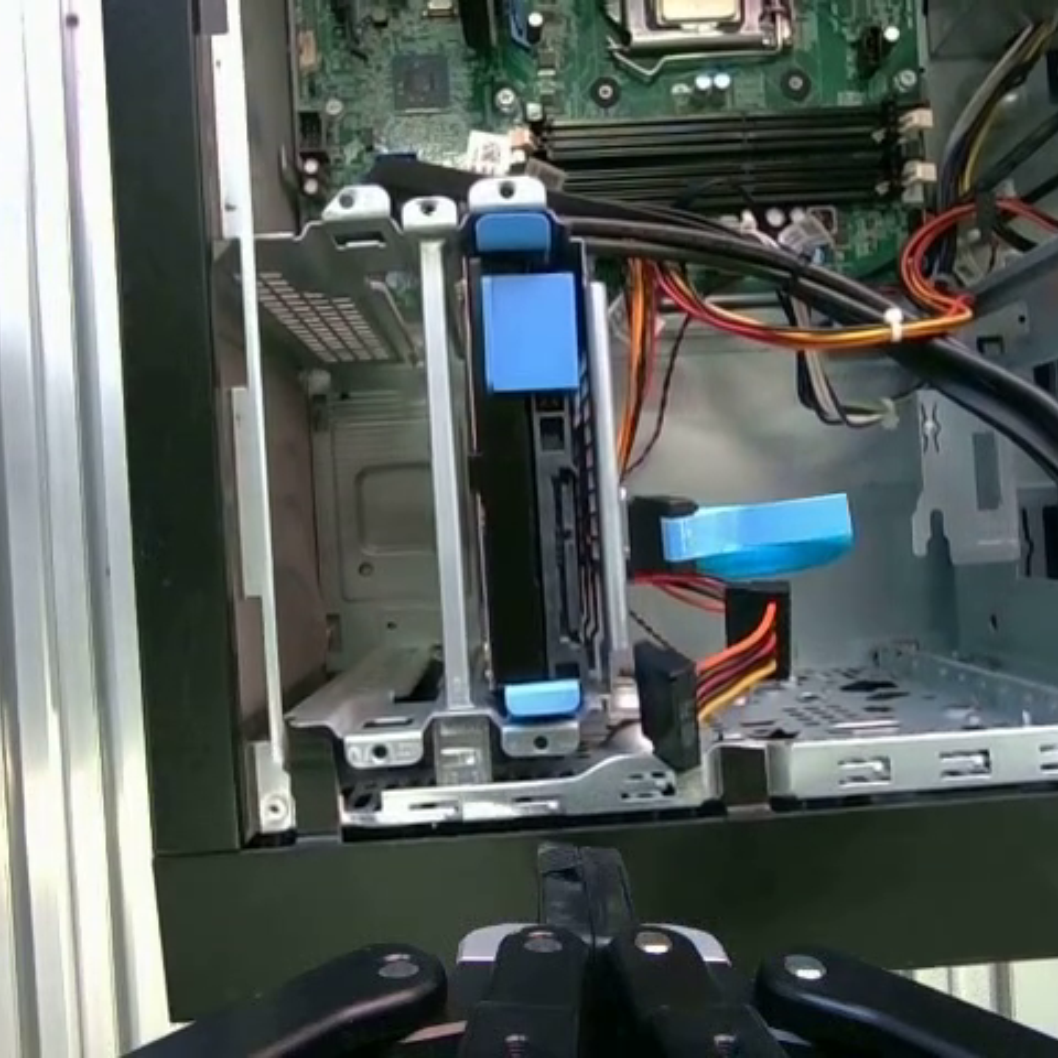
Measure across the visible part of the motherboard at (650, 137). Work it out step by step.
True size ≈ 22.6 cm
Edges: (298, 137), (893, 137)
Size in the image = 893 − 298 = 595 px
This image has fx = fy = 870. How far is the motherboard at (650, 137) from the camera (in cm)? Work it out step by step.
Depth = focal length × true size / size in the image = 870 × 22.6 / 595 = 33.0 cm
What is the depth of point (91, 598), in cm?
35.0
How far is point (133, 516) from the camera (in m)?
0.18
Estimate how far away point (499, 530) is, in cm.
19.9
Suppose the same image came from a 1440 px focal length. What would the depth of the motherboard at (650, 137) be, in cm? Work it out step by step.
Depth = focal length × true size / size in the image = 1440 × 22.6 / 595 = 54.7 cm
